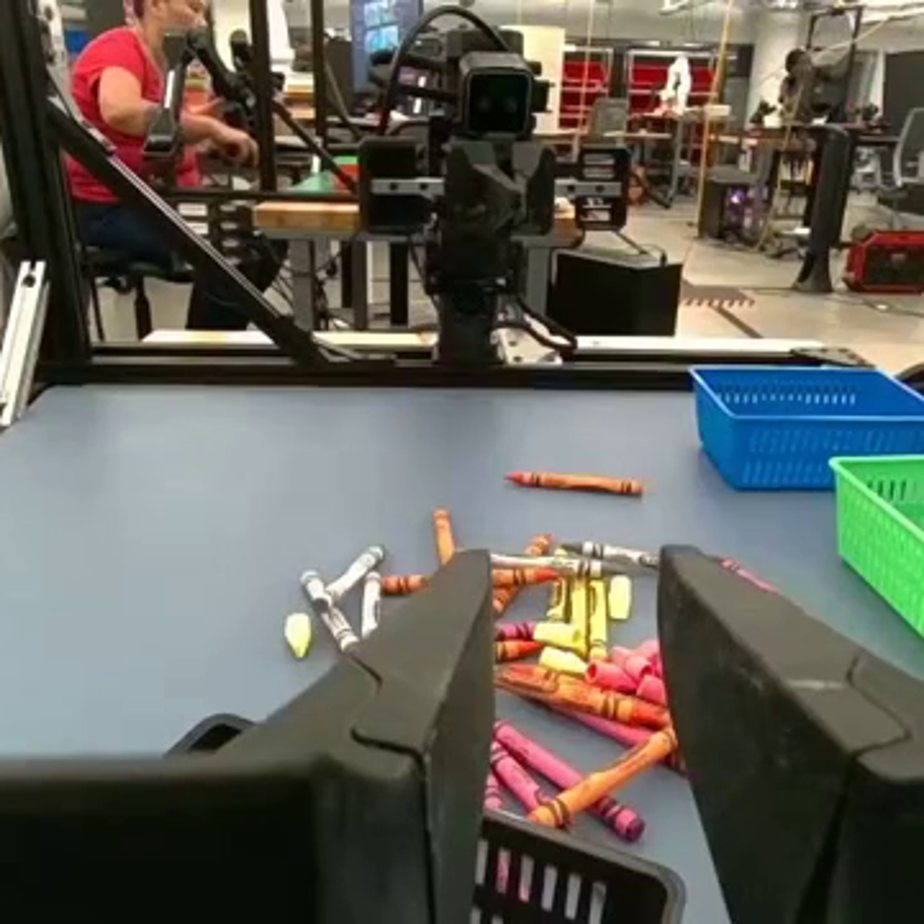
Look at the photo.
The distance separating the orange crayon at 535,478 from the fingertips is 44 cm.
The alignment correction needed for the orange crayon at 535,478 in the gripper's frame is 2 cm to the right and 15 cm down.
